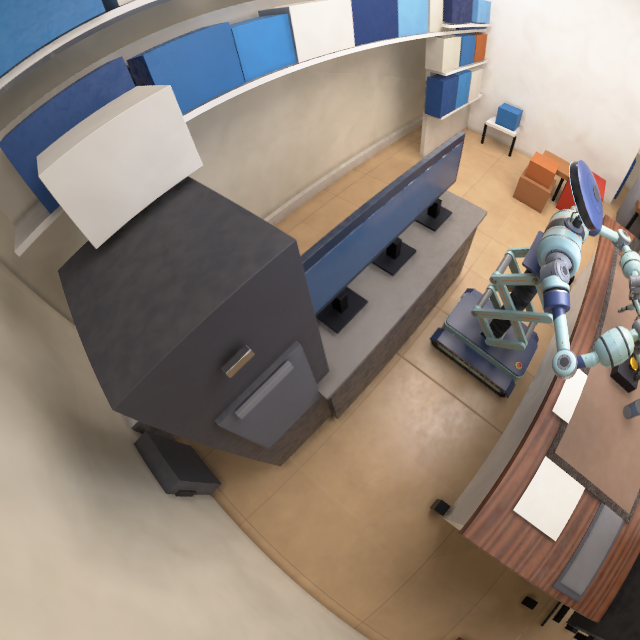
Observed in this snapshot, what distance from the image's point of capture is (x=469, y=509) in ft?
3.88

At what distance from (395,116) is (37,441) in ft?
13.71

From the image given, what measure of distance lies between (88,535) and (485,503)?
51.53 inches

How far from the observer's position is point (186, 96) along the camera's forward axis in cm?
103.8

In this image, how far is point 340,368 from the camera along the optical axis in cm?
134.7

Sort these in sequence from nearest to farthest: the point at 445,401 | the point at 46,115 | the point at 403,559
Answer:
the point at 46,115 < the point at 403,559 < the point at 445,401

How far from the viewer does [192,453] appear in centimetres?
176.5

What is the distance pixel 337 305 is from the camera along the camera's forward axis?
141.2 cm

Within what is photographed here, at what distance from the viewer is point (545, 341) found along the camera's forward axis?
1.92 m

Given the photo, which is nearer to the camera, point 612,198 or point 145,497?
point 145,497

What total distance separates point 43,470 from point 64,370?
0.79m

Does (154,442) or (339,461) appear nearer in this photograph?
(154,442)

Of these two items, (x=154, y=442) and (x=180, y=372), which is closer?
(x=180, y=372)

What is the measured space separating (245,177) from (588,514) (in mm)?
2960

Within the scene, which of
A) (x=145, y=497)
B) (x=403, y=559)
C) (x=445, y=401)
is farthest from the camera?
(x=445, y=401)

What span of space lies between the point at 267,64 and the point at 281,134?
3.575ft

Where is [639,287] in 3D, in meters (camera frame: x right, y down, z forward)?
(1.422, -0.145, 0.880)

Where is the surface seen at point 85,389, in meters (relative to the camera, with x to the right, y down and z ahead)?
(-1.252, 0.371, 1.330)

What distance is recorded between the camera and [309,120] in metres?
2.36

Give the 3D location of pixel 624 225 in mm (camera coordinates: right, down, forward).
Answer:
(3469, -1077, 2273)

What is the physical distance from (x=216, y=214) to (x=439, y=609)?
2214mm

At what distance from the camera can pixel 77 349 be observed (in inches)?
62.29

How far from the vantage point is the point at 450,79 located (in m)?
2.23
